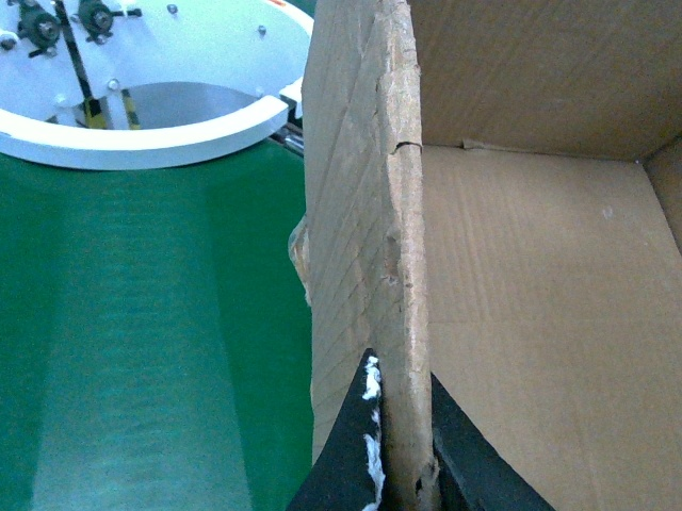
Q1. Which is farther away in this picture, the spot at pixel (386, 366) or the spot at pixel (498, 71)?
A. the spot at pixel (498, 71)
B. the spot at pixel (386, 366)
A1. A

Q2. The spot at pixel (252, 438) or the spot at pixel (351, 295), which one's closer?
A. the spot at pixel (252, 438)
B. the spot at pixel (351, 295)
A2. B

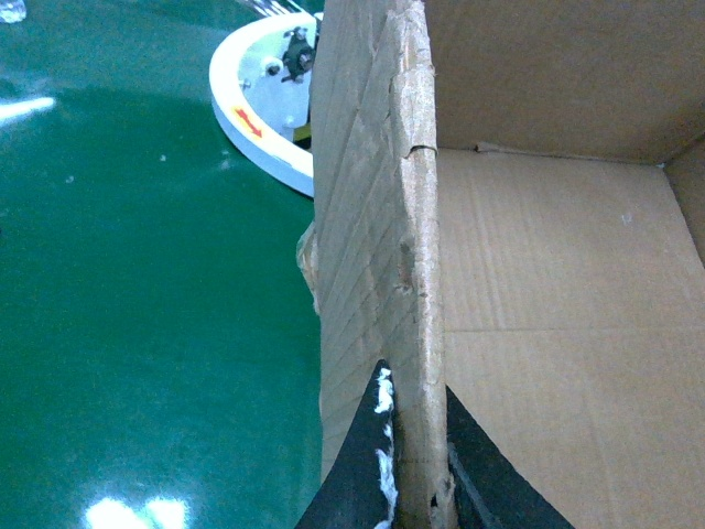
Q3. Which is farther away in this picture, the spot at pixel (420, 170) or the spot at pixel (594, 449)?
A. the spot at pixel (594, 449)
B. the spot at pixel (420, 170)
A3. A

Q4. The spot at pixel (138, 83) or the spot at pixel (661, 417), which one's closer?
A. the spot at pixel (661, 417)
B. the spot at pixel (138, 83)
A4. A

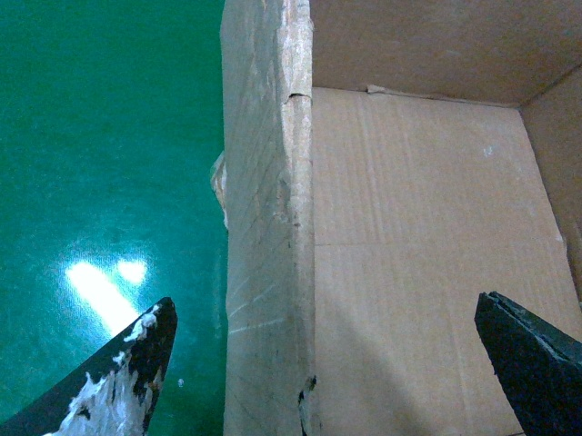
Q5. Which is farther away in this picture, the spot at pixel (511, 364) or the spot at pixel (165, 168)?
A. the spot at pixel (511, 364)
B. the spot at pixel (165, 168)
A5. B

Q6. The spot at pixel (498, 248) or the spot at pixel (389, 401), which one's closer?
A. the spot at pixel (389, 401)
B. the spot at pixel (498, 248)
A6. A

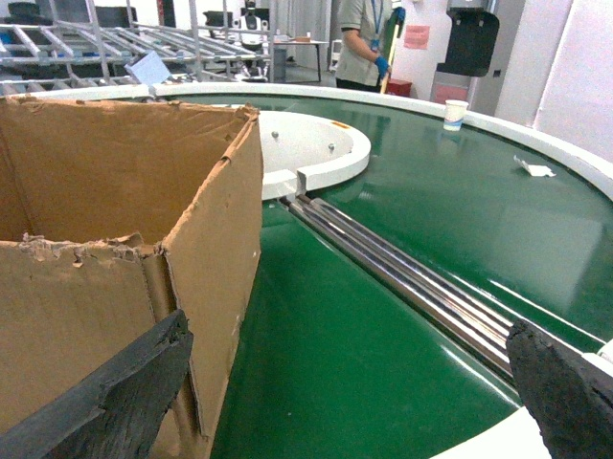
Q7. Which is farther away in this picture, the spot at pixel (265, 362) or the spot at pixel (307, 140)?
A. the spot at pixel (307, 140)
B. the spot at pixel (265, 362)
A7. A

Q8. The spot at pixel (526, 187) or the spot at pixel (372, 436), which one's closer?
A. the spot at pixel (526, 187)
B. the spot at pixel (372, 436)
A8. B

